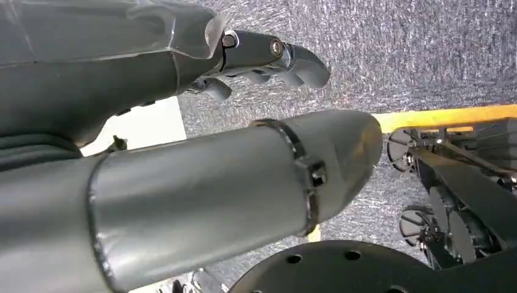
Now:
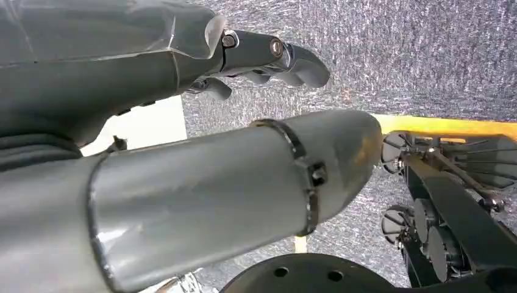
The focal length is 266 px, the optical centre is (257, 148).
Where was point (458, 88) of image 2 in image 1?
[456, 77]
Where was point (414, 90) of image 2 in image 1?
[412, 85]
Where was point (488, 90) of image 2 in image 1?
[486, 74]
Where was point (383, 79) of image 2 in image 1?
[380, 78]
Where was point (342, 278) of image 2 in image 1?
[360, 256]
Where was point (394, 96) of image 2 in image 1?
[393, 93]
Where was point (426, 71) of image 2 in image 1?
[421, 64]
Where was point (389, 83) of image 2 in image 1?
[387, 82]
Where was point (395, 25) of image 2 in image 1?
[384, 25]
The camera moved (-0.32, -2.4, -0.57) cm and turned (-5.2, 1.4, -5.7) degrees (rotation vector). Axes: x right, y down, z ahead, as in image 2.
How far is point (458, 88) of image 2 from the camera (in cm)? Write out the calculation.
Match in image 1: (456, 77)
Lens distortion: small
With the camera's turn undone = (456, 77) rotated by (5.2, -1.4, 5.7) degrees = (458, 72)
Disparity in y = 72 - 88 = -16 px
Pixels from centre = 72 - 148 = -76 px
Depth = (focal length · move down - pixels from centre · move ahead) / disparity = (266 · (-2.4) - (-76) · (-0.57)) / (-16) = (-638.4 - 43.32) / (-16) = -681.72 / (-16) = 42.6 cm
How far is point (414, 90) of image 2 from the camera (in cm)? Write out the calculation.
Match in image 1: (412, 85)
Lens distortion: small
With the camera's turn undone = (412, 85) rotated by (5.2, -1.4, 5.7) degrees = (414, 76)
Disparity in y = 76 - 90 = -14 px
Pixels from centre = 76 - 148 = -72 px
Depth = (focal length · move down - pixels from centre · move ahead) / disparity = (266 · (-2.4) - (-72) · (-0.57)) / (-14) = (-638.4 - 41.04) / (-14) = -679.44 / (-14) = 48.5 cm
